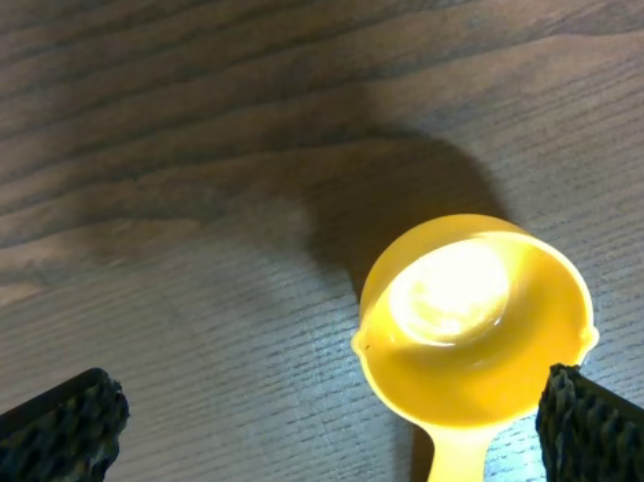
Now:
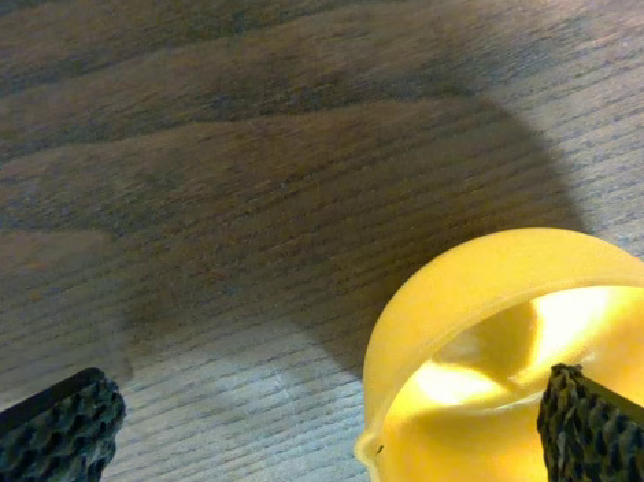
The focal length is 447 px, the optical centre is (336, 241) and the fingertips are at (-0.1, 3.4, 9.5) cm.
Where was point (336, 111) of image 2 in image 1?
[343, 145]
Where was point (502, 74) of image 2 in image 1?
[448, 122]
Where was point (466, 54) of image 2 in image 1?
[424, 110]
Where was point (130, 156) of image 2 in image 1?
[216, 173]
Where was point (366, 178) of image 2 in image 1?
[363, 187]
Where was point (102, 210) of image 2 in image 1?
[196, 206]
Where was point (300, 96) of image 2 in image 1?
[322, 136]
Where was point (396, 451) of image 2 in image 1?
[382, 356]
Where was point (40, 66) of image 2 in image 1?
[166, 120]
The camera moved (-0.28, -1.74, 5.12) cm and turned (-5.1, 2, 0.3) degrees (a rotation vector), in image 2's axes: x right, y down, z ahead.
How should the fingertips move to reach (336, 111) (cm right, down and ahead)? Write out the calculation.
Match in image 1: (343, 145)
Lens distortion: small
Corrected for the turn = (343, 145) rotated by (5.1, -2, -0.3) degrees = (327, 102)
Parallax in x = 327 - 336 = -9 px, too small to triangulate
Depth by eye ≈ 8.9 cm
Right of the camera = (x - centre x) * depth / focal length = (336 - 336) * 8.9 / 447 = 0.0 cm
Down from the camera = (y - centre y) * depth / focal length = (111 - 241) * 8.9 / 447 = -2.6 cm
From the fingertips = (right, down, depth) - fingertips = (0.0, -2.6, 8.9) - (-0.1, 3.4, 9.5) = (0.1, -6.0, -0.6) cm
Is that point where the fingertips would close? no
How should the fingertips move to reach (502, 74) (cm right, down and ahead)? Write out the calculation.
Match in image 1: (448, 122)
Lens distortion: small
Corrected for the turn = (448, 122) rotated by (5.1, -2, -0.3) degrees = (434, 79)
Parallax in x = 434 - 502 = -68 px
Pixels from centre = 434 - 336 = 98 px
Depth = (focal length * move right - pixels from centre * move ahead) / parallax = (447 * (-0.28) - 98 * 5.12) / (-68) = (-125.16 - 501.76) / (-68) = -626.92 / (-68) = 9.2 cm
Right of the camera = (x - centre x) * depth / focal length = (502 - 336) * 9.2 / 447 = 3.4 cm
Down from the camera = (y - centre y) * depth / focal length = (74 - 241) * 9.2 / 447 = -3.4 cm
From the fingertips = (right, down, depth) - fingertips = (3.4, -3.4, 9.2) - (-0.1, 3.4, 9.5) = (3.5, -6.8, -0.3) cm
Is that point where the fingertips would close? no
